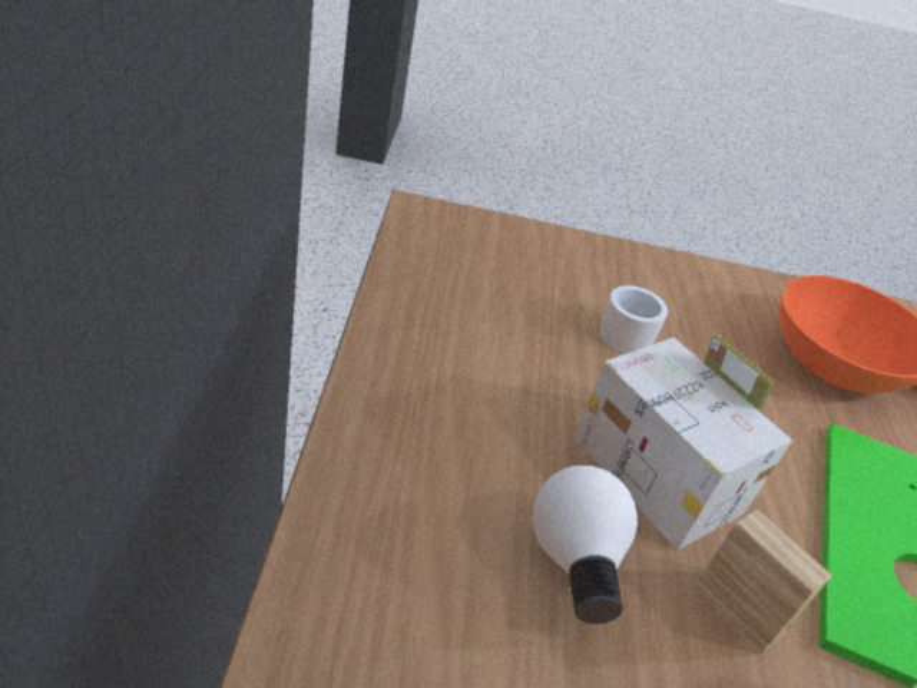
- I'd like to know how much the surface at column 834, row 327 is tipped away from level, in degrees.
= 38
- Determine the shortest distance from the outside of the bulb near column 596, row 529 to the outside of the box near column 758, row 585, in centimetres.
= 4.6
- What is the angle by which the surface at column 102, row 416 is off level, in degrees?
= 90
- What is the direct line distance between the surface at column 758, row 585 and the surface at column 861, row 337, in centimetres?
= 35.1
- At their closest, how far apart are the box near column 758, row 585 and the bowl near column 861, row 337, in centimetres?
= 21.5
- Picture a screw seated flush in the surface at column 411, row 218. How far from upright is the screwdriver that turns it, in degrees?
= 0
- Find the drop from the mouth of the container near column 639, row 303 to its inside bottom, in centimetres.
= 3.1
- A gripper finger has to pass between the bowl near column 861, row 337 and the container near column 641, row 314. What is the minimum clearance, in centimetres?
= 9.8
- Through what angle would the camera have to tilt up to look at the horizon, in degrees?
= 39
